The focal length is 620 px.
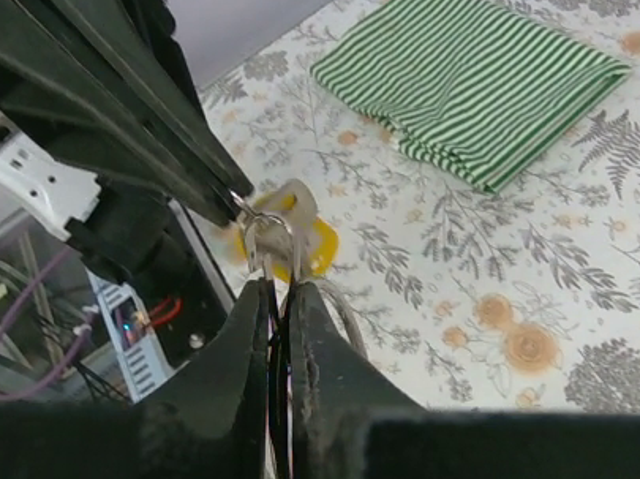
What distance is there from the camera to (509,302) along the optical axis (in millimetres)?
511

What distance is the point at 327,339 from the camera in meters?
0.105

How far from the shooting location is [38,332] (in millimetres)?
667

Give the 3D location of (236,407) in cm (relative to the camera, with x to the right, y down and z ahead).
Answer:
(-1.0, 2.0, 7.6)

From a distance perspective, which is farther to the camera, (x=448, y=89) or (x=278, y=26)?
(x=278, y=26)

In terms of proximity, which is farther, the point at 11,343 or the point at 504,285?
the point at 11,343

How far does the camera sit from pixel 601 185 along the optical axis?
1.760ft

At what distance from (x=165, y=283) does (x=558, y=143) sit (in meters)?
0.393

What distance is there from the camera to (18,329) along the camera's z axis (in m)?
0.680

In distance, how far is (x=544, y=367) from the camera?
0.477 metres

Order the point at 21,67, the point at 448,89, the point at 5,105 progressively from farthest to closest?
the point at 448,89
the point at 5,105
the point at 21,67

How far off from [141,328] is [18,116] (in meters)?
0.472

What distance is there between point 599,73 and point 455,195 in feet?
0.555

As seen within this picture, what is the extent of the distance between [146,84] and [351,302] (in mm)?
432

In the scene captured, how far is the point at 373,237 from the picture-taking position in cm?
58.5

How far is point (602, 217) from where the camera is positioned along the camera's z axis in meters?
0.521

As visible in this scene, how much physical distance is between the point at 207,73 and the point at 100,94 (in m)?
0.713

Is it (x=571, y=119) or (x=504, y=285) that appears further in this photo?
(x=571, y=119)

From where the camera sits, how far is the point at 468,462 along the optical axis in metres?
0.033

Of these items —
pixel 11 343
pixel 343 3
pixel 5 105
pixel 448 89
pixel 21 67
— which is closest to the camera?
pixel 21 67

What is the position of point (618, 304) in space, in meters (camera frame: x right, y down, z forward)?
(0.227, 0.049, 0.483)

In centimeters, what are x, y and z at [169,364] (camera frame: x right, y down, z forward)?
(-14.3, 11.8, 58.5)

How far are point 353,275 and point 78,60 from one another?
448 millimetres
